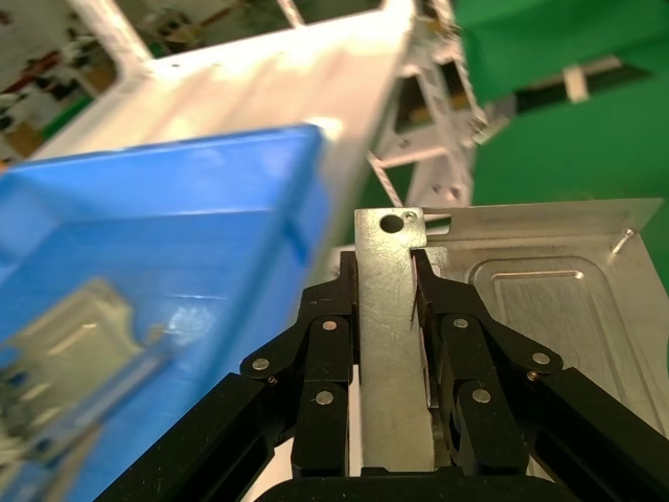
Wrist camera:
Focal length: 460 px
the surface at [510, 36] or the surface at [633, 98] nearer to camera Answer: the surface at [633, 98]
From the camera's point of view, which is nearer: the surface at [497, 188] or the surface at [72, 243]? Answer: the surface at [72, 243]
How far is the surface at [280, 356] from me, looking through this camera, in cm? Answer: 11.1 cm
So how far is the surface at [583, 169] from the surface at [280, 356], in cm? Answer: 66.4 cm
